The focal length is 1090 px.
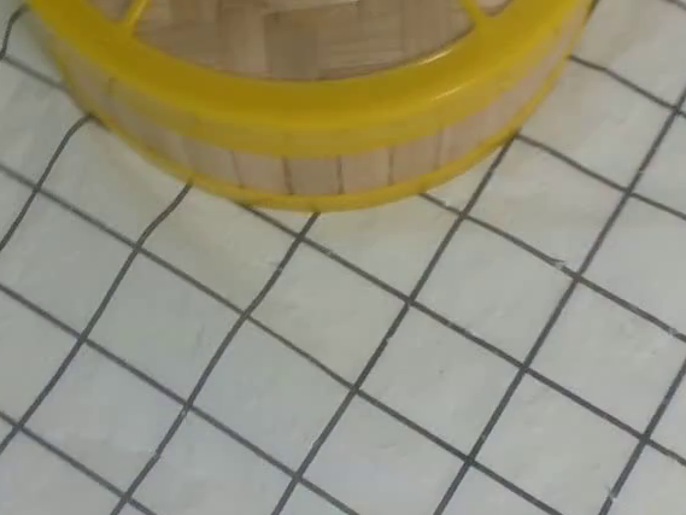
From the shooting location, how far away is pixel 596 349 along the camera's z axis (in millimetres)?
409

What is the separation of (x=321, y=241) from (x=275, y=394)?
6.4cm

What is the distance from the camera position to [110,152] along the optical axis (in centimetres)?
43.4

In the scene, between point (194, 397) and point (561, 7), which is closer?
point (561, 7)

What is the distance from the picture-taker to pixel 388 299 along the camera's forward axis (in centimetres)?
41.8

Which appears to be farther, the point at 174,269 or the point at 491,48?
the point at 174,269

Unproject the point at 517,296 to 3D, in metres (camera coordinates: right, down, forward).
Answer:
(0.066, 0.015, 0.416)

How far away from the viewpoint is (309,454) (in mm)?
396

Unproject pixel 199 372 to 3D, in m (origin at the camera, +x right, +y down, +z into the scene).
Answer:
(-0.054, 0.043, 0.406)

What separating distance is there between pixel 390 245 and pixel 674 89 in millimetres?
130

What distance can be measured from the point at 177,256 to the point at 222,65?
0.295 ft

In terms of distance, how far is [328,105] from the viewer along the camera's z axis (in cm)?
35.7

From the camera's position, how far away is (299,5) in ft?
1.190

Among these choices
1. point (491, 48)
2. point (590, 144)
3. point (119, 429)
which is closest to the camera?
point (491, 48)

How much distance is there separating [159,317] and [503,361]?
0.131 m

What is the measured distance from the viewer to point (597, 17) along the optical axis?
1.503ft

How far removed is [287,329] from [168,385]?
5.0 centimetres

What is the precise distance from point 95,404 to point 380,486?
11.0 centimetres

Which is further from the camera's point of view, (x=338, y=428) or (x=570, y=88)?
(x=570, y=88)

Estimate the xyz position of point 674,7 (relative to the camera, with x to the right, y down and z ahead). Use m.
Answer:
(0.134, -0.101, 0.458)

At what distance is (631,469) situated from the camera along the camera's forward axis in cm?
39.3

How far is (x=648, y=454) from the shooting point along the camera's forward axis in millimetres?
395

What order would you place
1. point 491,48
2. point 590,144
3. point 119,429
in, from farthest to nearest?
point 590,144, point 119,429, point 491,48
